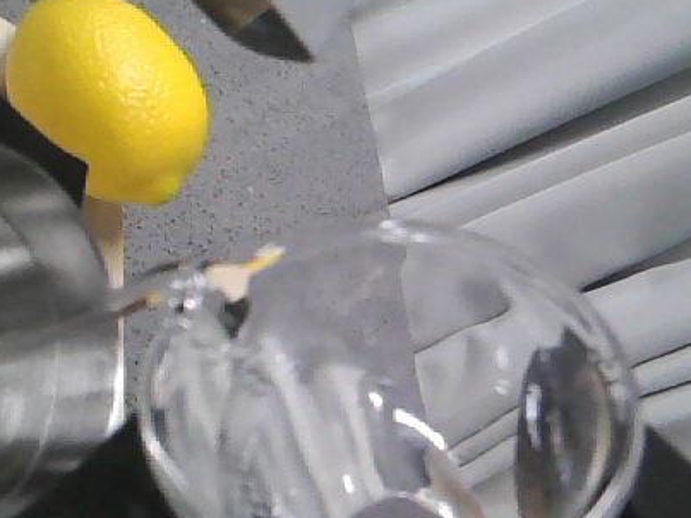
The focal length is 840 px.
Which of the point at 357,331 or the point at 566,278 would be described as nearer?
the point at 357,331

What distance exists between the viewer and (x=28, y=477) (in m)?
0.109

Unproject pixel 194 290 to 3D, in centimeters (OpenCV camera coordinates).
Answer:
(-1.6, 0.3, 9.3)

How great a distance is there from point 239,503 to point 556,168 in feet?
1.858

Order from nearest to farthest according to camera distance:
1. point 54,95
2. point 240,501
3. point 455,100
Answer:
point 240,501 → point 54,95 → point 455,100

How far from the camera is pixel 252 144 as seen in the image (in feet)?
1.718

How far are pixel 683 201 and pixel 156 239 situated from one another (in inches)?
14.36

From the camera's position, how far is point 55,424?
11.0 cm

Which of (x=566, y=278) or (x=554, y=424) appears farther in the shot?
(x=566, y=278)

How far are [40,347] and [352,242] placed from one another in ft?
0.139

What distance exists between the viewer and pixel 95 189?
0.314 meters

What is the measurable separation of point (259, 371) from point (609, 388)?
3.8 centimetres

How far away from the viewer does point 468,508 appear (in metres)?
0.108

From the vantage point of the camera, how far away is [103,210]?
1.167 ft

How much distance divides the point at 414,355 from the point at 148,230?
320 millimetres

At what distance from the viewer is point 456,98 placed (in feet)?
2.226

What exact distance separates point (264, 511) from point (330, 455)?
1.9 centimetres

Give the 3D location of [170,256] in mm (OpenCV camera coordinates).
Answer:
(-85, -2, 415)

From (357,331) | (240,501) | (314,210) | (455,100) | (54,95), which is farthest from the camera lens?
(455,100)

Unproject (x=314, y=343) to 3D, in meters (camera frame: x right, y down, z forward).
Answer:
(-0.004, 0.010, 0.101)

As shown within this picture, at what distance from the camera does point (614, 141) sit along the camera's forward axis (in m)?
0.594

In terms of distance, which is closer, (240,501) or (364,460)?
(240,501)

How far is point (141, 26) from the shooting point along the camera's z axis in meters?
0.313
